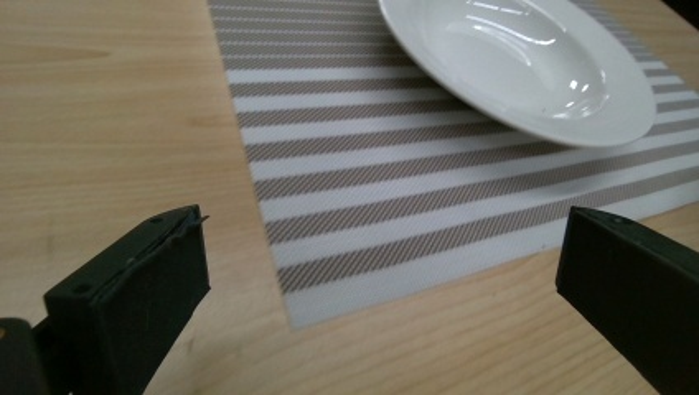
<question>Find the distance between the surface at [37, 250] and the camera. (Unit: cm) Just the number.</question>
<answer>12.9</answer>
<question>Find the distance between the surface at [348, 246] and the camera. (Unit: cm) Just the number.</question>
<answer>16.5</answer>
<question>Find the distance between the surface at [76, 306] and the camera. (Unit: cm) Just the number.</question>
<answer>5.2</answer>
<question>Find the distance between the surface at [376, 132] and the camera. (Unit: cm) Just the number.</question>
<answer>21.0</answer>
<question>Find the distance between the surface at [412, 264] and the camera. (Unit: cm) Just the number.</question>
<answer>16.9</answer>
<question>Find the distance between the surface at [28, 135] and the camera. (Unit: cm) Just the number.</question>
<answer>15.1</answer>
<question>Distance of the surface at [469, 285] from camera < 10 centimeters?</question>
<answer>nope</answer>
